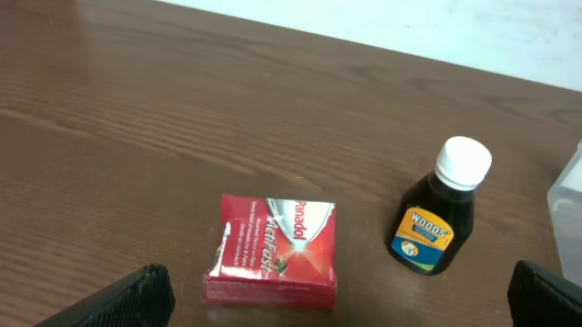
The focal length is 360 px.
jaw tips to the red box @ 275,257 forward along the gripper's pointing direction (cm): 11
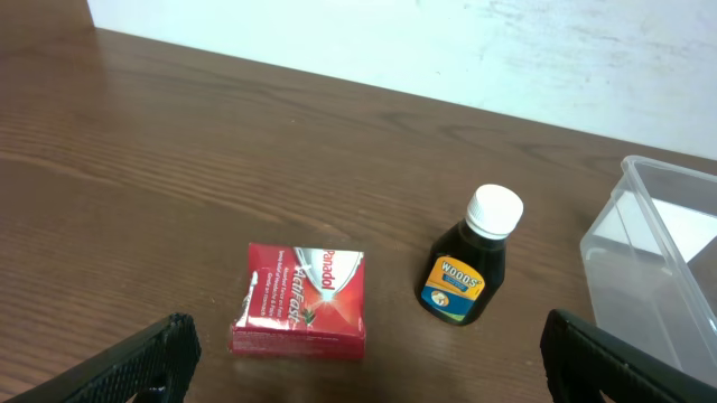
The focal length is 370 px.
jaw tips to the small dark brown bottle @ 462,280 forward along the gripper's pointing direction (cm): 13
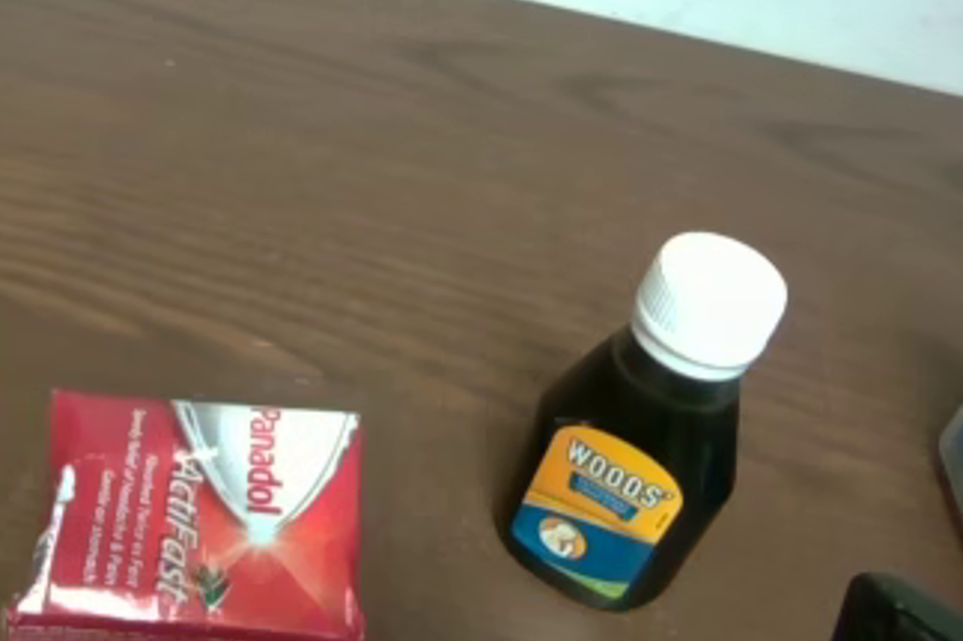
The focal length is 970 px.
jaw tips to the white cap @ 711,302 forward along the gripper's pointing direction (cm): 12
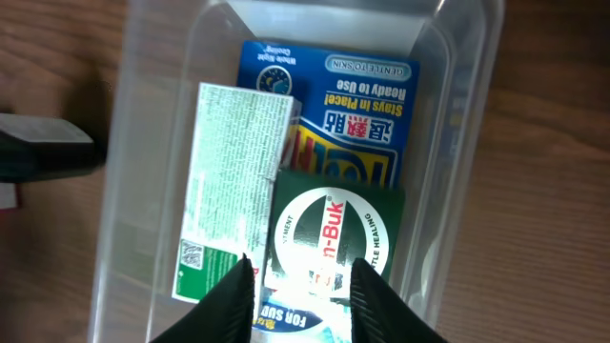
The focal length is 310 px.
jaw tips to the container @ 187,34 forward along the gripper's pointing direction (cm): 17
